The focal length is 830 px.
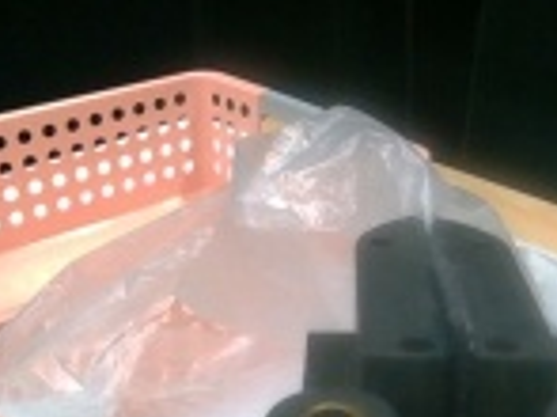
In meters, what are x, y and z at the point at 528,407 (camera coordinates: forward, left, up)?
(0.076, -0.024, -0.019)

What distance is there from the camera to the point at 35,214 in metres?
0.514

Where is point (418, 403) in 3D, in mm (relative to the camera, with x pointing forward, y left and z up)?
(79, -14, -19)

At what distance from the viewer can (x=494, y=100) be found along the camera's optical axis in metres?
1.661

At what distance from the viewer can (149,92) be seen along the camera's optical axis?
1.762ft

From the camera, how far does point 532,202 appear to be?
587 millimetres

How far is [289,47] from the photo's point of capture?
1617 millimetres

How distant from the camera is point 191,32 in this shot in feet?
4.958

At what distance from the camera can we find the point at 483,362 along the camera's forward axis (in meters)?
0.076

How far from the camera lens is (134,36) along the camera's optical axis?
142.8cm

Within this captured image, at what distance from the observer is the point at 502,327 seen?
0.082m

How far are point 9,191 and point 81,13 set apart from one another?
90.5 centimetres

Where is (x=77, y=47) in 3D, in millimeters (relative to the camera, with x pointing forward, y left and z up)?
(1355, 311, 251)
